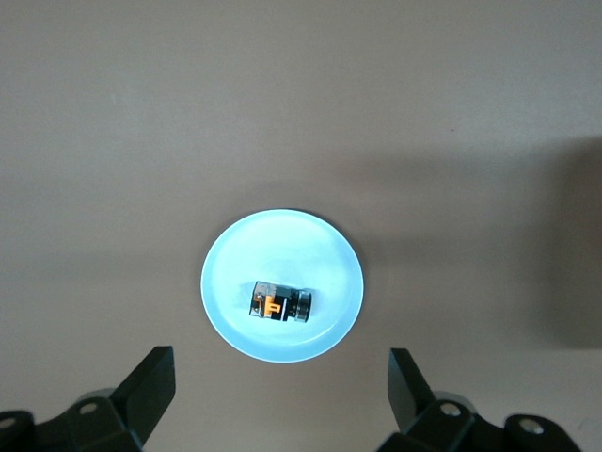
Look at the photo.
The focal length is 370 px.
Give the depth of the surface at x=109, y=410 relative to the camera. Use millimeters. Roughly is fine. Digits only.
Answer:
104
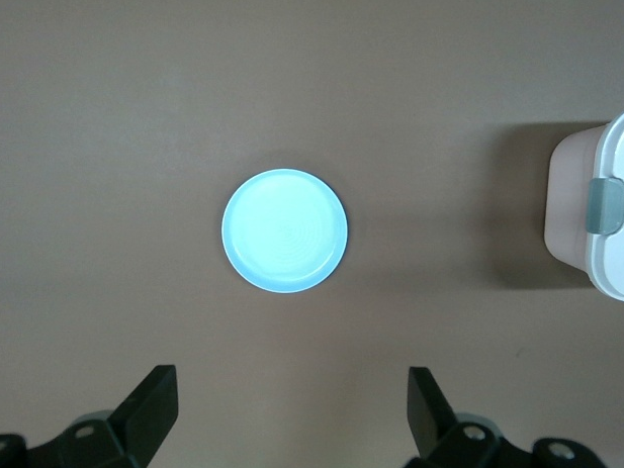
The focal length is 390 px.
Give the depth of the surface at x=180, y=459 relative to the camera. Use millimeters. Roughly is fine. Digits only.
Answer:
657
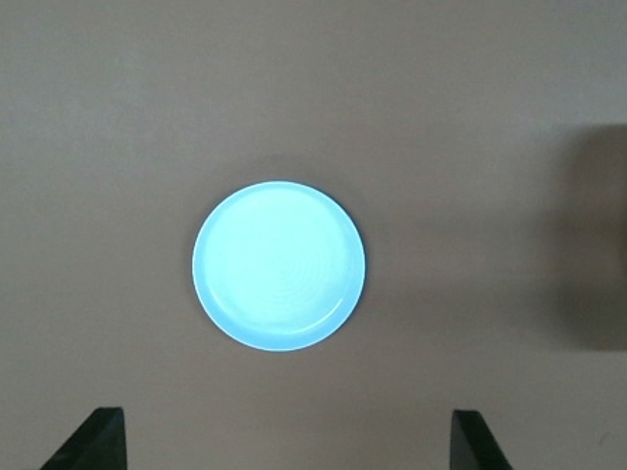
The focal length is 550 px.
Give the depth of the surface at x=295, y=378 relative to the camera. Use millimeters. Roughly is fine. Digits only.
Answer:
631
